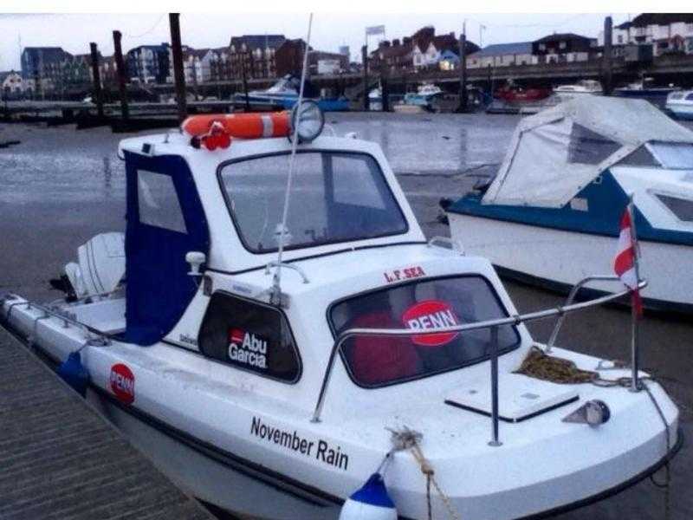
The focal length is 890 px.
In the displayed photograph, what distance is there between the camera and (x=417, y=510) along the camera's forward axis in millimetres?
3848

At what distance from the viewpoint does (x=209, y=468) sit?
15.7 ft

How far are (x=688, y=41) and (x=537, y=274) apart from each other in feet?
237

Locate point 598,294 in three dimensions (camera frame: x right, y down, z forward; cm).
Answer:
(267, 36, 950)

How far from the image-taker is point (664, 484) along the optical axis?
4.77 m

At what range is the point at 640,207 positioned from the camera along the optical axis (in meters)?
8.97

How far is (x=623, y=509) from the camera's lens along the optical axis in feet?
17.2

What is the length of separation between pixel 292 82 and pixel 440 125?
821 cm

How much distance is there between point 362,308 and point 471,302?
74 cm

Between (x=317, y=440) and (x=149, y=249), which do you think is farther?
(x=149, y=249)

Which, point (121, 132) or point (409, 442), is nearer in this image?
point (409, 442)

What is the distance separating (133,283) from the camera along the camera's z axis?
18.9 ft

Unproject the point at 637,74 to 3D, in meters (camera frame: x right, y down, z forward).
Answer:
(18.24, -11.66, 56.16)

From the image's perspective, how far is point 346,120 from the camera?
145 feet

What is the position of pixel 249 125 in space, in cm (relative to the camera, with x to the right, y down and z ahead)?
(-58, -80, 533)

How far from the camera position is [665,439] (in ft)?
14.3

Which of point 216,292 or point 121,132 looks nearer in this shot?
point 216,292

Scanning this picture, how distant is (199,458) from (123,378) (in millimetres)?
848

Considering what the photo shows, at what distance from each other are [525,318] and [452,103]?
51468 millimetres

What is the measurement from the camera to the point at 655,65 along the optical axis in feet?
182

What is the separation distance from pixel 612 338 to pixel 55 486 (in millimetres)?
5811

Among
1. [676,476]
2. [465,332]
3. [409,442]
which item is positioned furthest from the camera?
[676,476]

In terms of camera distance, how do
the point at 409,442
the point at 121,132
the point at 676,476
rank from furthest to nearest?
1. the point at 121,132
2. the point at 676,476
3. the point at 409,442
